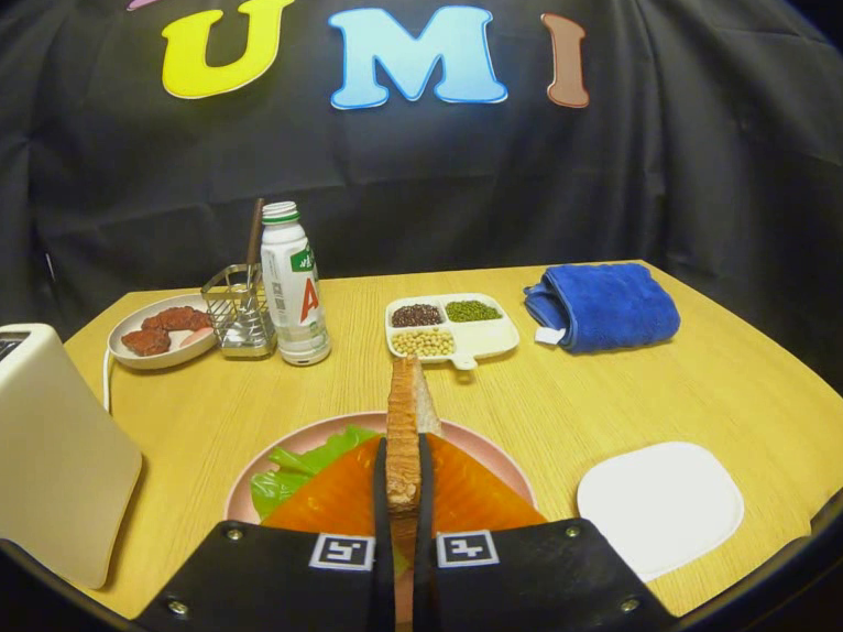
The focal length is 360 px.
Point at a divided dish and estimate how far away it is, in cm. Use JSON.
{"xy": [453, 329], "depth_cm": 44.8}
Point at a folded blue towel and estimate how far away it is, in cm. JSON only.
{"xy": [605, 305], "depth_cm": 40.0}
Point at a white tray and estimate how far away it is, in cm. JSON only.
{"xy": [660, 505], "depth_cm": 17.8}
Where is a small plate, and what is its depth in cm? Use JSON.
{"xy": [150, 361], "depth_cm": 36.7}
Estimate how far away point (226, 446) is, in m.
0.285
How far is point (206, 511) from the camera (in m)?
0.208
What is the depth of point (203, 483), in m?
0.236
